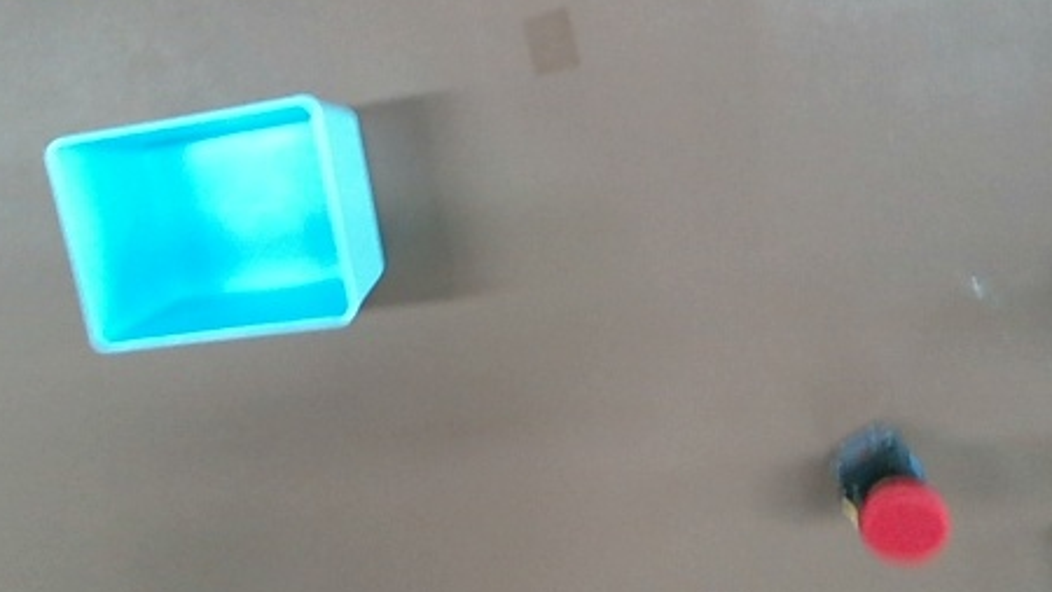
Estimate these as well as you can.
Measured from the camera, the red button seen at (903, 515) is 15.6 inches away.
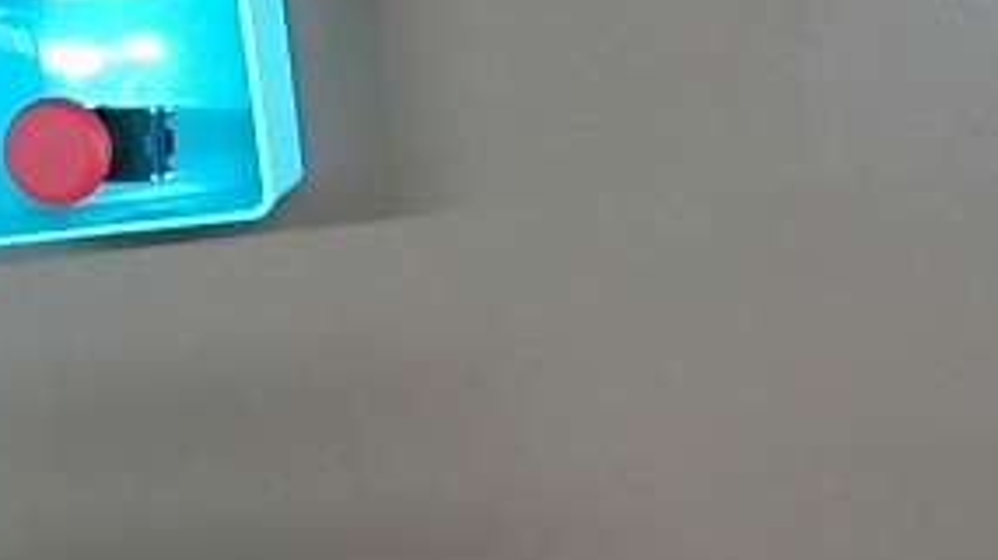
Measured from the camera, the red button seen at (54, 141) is 18.4 inches away.
